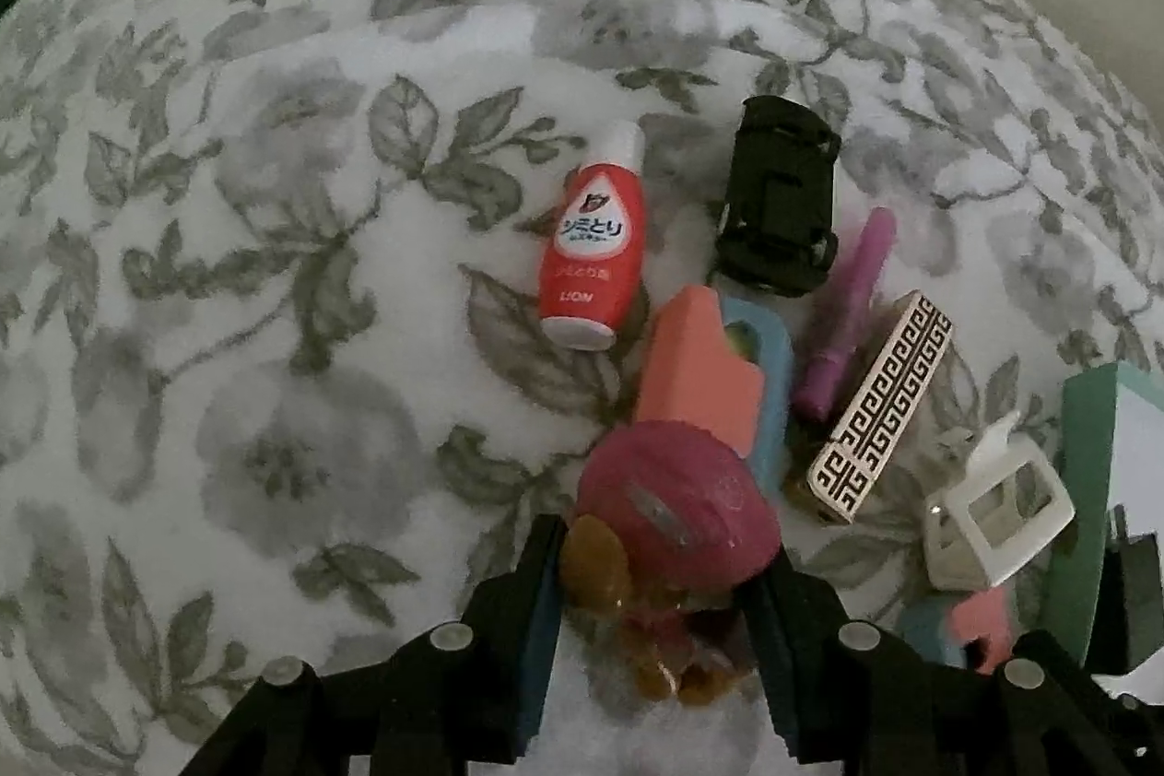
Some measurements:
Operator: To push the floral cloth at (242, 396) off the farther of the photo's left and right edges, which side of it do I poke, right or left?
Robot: left
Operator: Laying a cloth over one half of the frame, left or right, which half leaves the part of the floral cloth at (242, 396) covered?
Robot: left
